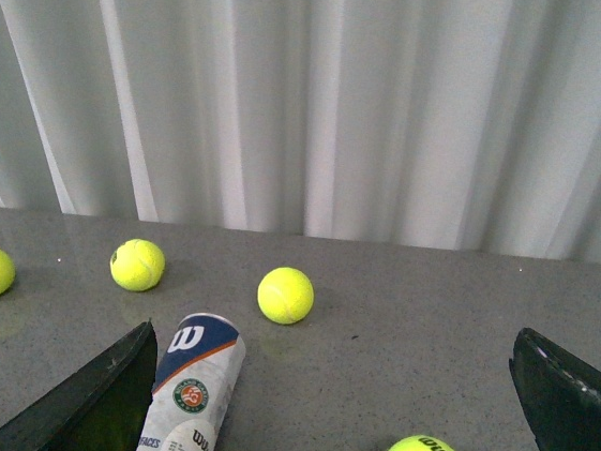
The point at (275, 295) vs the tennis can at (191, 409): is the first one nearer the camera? no
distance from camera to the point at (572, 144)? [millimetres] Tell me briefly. The distance between the lens and the point at (572, 144) is 587 millimetres.
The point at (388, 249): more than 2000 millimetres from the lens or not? no
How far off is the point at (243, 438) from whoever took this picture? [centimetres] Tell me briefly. The camera sees the point at (243, 438) at a depth of 38.3 centimetres.
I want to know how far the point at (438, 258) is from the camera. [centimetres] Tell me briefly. The point at (438, 258) lies at roughly 66.3 centimetres from the camera.
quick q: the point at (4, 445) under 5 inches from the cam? yes
